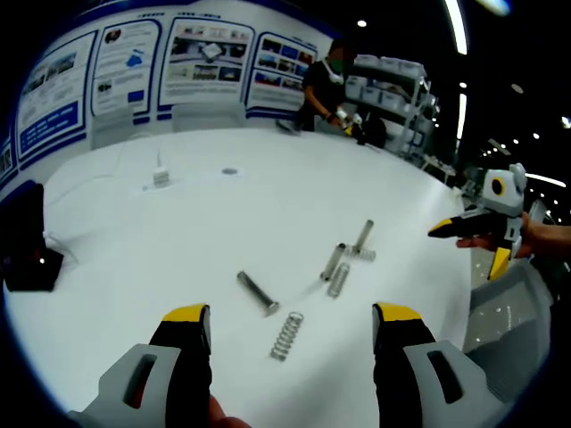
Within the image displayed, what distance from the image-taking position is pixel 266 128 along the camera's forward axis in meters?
1.08

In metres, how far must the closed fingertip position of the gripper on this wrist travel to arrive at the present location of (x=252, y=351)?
0.08

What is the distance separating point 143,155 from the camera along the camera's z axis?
46.0cm

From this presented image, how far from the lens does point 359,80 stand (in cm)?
211.1

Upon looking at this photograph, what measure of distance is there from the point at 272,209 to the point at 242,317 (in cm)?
21.1

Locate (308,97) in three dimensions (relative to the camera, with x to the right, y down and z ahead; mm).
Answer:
(149, -915, 1220)

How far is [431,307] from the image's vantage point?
0.683 feet

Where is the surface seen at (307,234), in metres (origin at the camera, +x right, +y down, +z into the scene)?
(0.030, 0.026, 0.302)

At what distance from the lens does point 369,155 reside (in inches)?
42.17

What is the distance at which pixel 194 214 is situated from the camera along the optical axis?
0.936 ft

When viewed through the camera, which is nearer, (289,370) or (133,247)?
(289,370)

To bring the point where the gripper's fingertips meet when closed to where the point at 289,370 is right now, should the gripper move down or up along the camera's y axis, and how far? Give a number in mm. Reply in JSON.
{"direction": "down", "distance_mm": 80}

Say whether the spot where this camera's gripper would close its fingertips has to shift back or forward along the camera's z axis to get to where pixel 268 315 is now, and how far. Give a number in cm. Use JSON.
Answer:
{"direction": "forward", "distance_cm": 6.3}

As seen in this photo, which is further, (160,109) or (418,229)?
(160,109)

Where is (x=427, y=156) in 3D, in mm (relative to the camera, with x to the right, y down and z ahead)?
(4116, -1837, 4275)

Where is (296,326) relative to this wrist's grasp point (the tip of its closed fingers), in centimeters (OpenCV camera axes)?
(0.5, 5.3, 5.7)

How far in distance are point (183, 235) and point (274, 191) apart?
8.57 inches

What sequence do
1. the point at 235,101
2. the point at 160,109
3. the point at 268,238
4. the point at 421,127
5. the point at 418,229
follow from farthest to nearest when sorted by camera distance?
the point at 421,127 → the point at 235,101 → the point at 160,109 → the point at 418,229 → the point at 268,238

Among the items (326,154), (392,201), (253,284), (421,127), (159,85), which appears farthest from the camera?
(421,127)

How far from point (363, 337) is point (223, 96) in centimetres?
228.0

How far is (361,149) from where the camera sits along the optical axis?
1.19 meters

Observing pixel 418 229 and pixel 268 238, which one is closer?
pixel 268 238

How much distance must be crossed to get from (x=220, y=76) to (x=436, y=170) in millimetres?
5544

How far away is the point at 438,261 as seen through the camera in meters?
0.31

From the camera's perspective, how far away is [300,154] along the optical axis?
690 mm

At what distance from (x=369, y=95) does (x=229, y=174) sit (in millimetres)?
2601

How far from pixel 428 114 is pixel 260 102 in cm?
276.8
